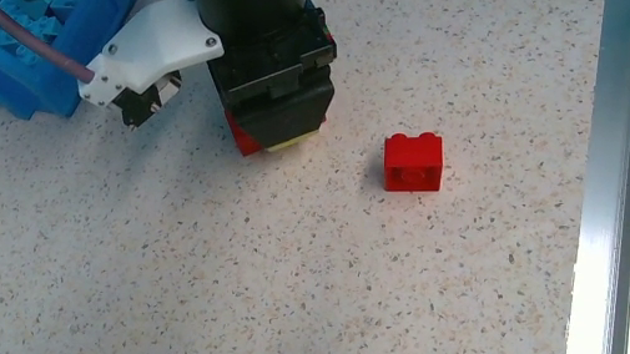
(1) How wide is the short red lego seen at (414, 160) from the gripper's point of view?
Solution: Approximately 3.1 cm.
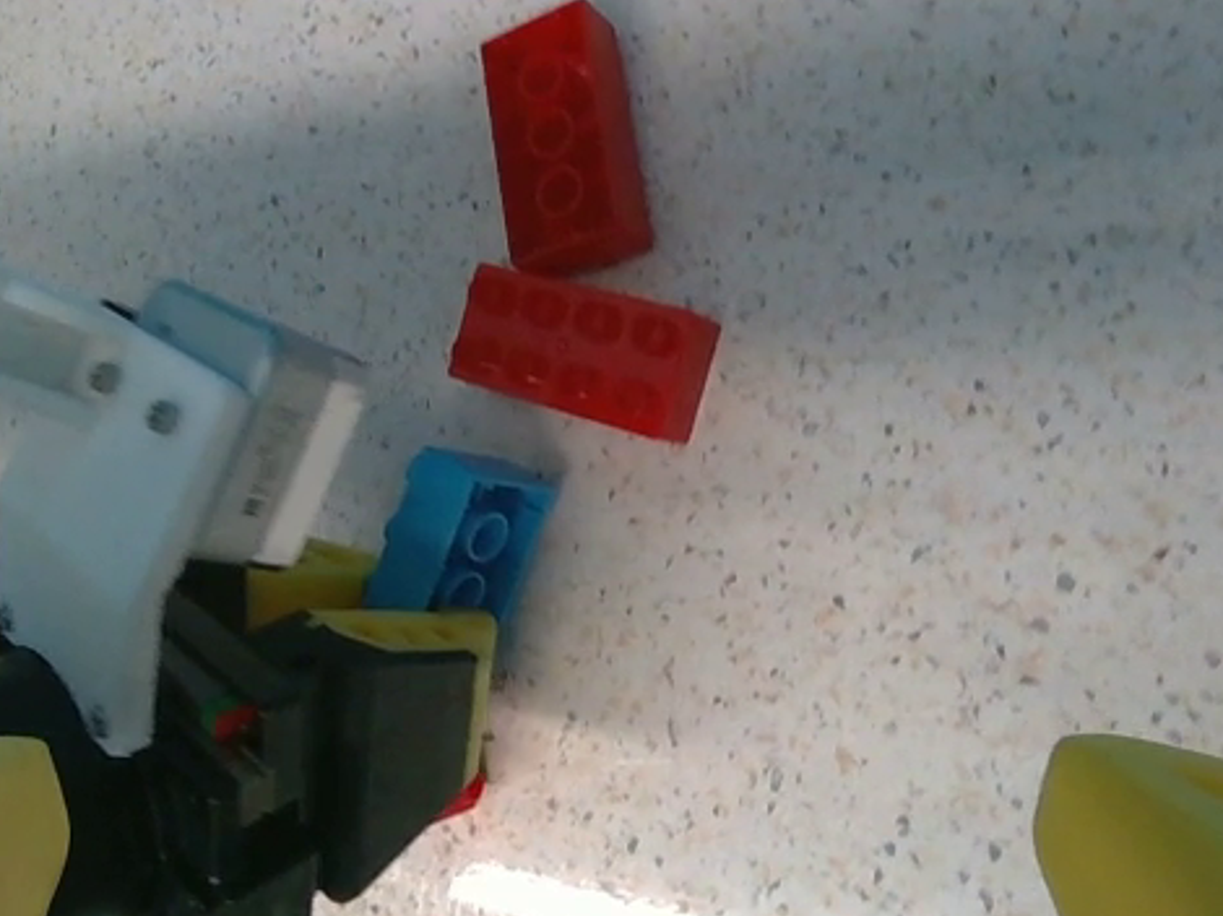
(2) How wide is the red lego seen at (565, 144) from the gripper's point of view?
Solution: Approximately 3.6 cm.
